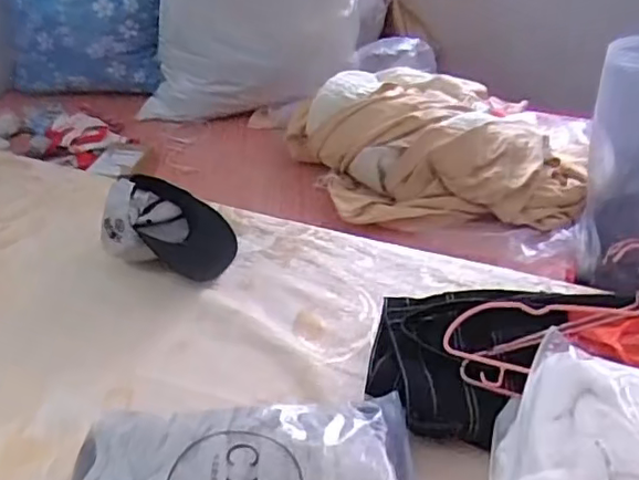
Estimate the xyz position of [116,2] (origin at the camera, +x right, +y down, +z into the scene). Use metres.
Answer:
(-0.558, -0.653, 1.689)

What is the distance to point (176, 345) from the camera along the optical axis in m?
0.91

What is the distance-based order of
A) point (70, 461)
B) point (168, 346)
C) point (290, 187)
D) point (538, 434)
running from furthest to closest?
point (290, 187) > point (168, 346) > point (70, 461) > point (538, 434)

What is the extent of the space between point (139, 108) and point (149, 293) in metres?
0.94

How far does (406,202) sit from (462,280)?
32.1 centimetres

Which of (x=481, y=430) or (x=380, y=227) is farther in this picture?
(x=380, y=227)

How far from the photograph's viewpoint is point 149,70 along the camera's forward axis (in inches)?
69.51

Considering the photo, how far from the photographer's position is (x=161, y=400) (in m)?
0.81

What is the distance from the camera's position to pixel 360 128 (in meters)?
1.40

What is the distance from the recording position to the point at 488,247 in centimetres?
128.2

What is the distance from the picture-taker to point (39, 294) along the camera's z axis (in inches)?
37.56

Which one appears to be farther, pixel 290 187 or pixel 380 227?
pixel 290 187

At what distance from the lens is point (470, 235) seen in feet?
4.27

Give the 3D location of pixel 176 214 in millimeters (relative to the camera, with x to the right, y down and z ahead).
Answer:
(-252, -46, 1101)

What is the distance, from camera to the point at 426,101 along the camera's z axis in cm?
144.2

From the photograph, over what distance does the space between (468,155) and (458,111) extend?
0.440 ft

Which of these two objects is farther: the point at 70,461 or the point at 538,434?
the point at 70,461

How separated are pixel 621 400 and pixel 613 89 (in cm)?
80.3

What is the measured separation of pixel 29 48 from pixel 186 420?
148.2 centimetres

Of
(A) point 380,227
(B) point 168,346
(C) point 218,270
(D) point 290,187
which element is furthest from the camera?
(D) point 290,187

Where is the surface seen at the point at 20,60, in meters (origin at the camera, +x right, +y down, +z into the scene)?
(-0.879, -0.528, 1.791)

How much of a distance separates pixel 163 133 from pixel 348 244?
0.90 meters

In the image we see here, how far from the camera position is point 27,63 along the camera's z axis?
70.84 inches
